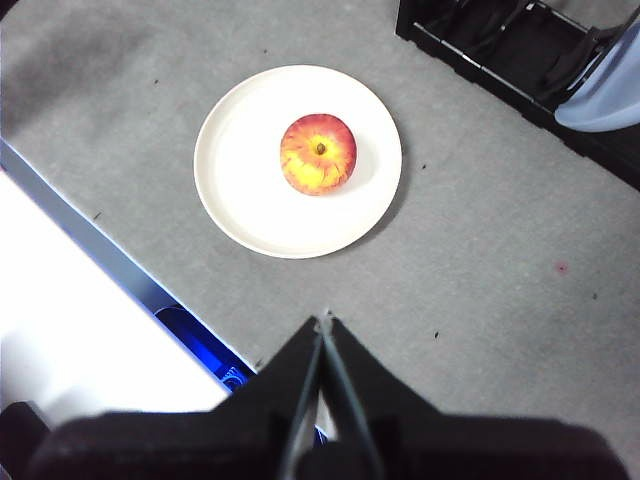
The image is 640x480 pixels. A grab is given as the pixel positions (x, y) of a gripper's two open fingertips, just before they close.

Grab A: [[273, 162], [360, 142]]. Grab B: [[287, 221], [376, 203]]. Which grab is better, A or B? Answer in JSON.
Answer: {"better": "A", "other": "misses"}

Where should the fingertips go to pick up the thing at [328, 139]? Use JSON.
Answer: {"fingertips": [[271, 166], [366, 154]]}

